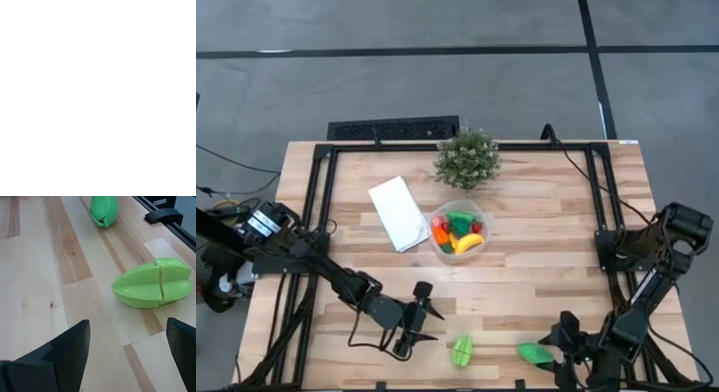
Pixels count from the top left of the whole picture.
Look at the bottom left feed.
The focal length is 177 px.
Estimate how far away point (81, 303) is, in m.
0.204
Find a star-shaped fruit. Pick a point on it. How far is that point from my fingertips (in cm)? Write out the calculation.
Where the fingertips would meet: at (127, 326), depth ≈ 11.0 cm
Star-shaped fruit: at (153, 286), depth ≈ 17.1 cm
Ahead = object depth - fingertip depth = 17.1 - 11.0 = 6.1 cm
Right of the fingertips ≈ 3.1 cm
Down from the fingertips ≈ -2.9 cm
Total distance = √(ahead² + right² + down²) = √(6.1² + 3.1² + (-2.9)²) = 7.4 cm
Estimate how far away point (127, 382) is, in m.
0.147
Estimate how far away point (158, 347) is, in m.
0.165
